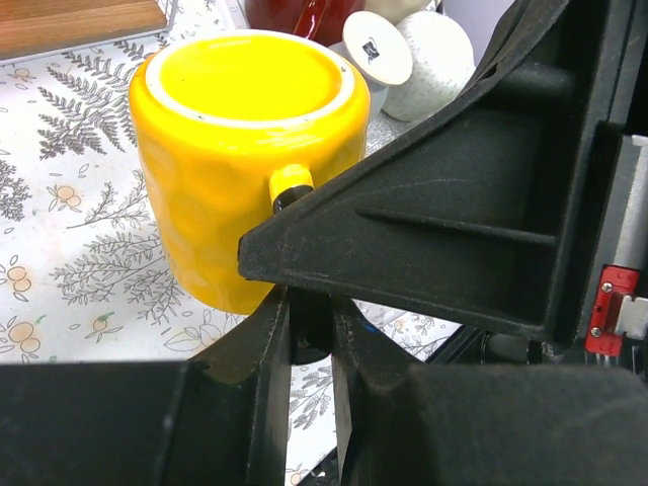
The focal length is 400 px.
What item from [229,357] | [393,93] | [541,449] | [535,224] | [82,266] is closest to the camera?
[541,449]

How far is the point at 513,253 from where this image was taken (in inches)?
4.10

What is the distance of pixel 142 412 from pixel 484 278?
9.5 cm

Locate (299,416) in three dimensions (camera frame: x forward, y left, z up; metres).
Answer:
(0.314, 0.013, -0.135)

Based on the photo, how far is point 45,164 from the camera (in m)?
0.27

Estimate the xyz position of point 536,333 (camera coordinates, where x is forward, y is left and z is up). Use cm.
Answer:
(9.4, -5.2, -2.1)

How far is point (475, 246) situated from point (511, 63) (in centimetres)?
4.5

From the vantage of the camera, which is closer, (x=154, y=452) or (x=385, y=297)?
(x=154, y=452)

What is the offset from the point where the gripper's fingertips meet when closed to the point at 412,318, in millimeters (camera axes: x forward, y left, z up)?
(241, -96, -52)

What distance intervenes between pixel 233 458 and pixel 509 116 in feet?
0.33

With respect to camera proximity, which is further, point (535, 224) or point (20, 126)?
point (20, 126)

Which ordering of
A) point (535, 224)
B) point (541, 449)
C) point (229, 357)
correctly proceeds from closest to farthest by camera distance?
point (541, 449)
point (229, 357)
point (535, 224)

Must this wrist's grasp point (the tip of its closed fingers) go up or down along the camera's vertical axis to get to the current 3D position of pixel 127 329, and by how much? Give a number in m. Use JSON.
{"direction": "down", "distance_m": 0.039}

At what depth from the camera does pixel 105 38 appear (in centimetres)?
30.2

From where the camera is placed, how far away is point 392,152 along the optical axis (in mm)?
103

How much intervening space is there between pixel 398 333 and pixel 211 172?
30.3cm

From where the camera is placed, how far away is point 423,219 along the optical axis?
10.3cm

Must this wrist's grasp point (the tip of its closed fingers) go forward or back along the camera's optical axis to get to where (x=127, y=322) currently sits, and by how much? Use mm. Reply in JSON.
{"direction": "forward", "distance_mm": 121}

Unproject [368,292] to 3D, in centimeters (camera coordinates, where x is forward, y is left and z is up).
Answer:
(10.5, -1.4, -1.2)

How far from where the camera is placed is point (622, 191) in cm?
8.5

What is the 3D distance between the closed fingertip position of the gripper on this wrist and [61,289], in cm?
19.7

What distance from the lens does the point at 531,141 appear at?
0.338ft

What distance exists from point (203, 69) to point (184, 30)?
0.25 metres

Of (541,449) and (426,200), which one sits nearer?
(541,449)

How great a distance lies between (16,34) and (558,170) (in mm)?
337

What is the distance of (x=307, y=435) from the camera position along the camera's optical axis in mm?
313

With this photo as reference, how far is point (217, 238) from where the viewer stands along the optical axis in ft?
0.43
